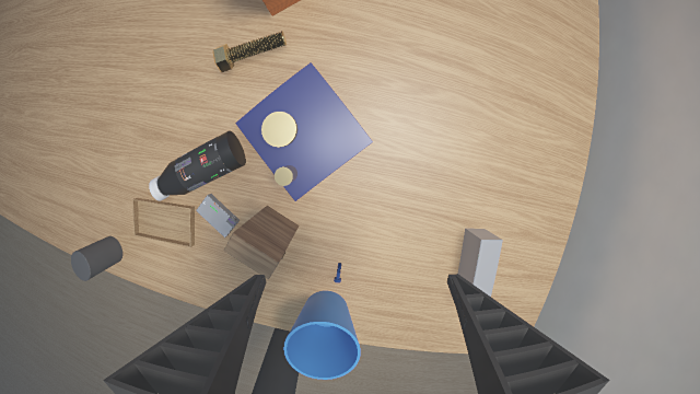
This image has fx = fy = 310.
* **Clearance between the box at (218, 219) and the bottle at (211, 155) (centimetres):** 1.3 cm
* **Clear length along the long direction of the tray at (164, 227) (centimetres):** 9.6 cm
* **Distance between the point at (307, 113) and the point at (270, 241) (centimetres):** 15.2 cm
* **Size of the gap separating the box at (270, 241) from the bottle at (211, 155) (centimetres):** 5.5 cm
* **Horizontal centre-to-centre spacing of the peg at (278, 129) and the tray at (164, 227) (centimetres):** 21.2 cm
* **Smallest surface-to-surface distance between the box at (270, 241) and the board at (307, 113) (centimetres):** 2.7 cm
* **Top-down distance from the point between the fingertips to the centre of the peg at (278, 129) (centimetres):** 10.7 cm
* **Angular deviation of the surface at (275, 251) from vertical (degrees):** 0°
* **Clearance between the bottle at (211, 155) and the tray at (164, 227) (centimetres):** 0.9 cm
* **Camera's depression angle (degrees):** 81°
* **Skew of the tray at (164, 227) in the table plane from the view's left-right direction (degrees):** 7°
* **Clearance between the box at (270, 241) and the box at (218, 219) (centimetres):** 2.7 cm
